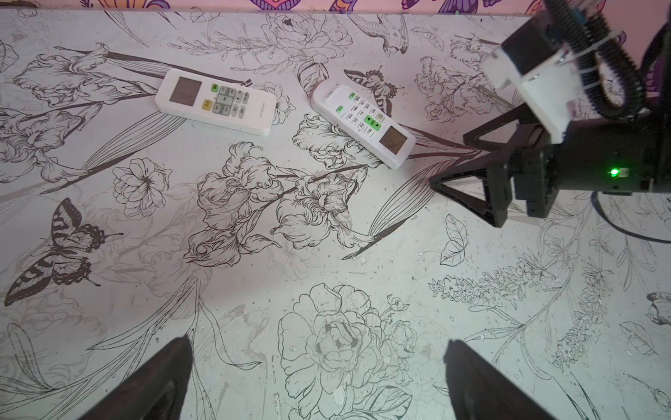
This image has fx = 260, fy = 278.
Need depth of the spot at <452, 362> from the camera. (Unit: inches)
3.7 in
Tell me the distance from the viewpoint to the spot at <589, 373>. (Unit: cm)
31.4 cm
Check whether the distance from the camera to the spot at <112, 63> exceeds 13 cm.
yep
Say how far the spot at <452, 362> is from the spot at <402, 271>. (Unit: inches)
8.1 in
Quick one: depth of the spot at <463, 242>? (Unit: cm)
33.4 cm
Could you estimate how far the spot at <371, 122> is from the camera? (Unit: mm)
344 mm
